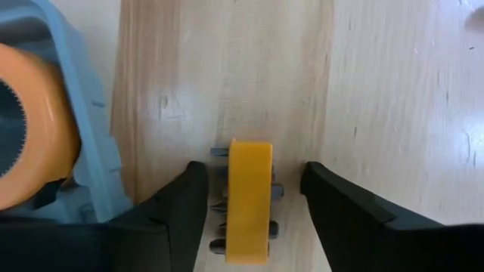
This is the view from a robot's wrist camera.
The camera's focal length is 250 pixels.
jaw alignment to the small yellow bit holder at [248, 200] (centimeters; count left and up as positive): +0.8, +0.0
